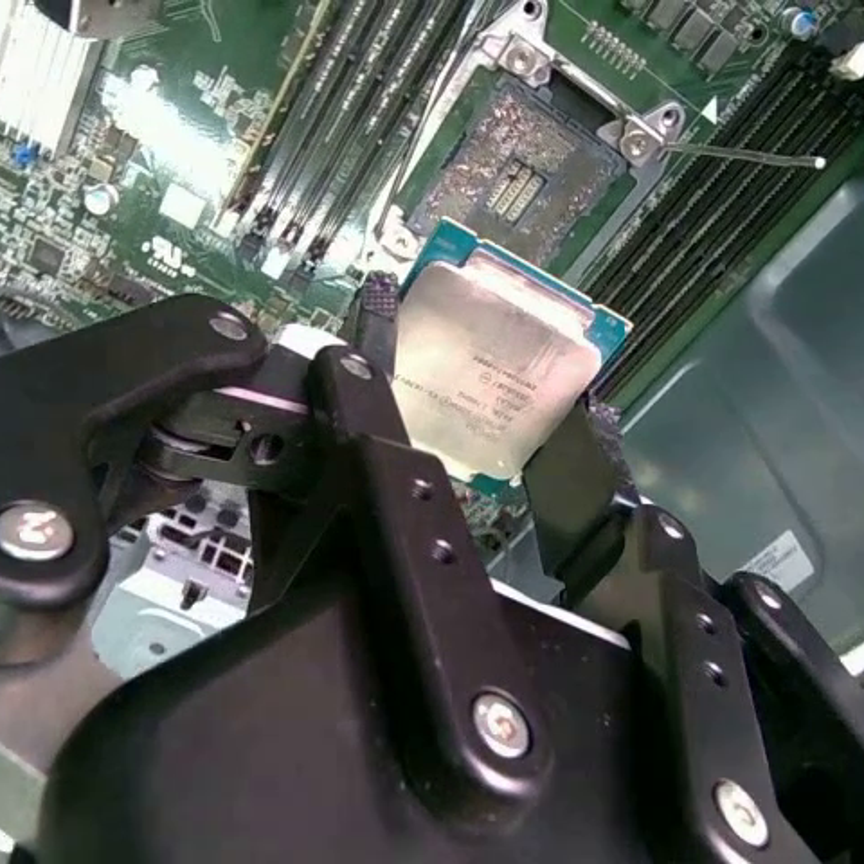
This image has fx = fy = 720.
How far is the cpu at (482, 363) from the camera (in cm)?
15.2
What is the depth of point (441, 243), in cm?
14.1
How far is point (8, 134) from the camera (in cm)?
23.5
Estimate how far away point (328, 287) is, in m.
0.27
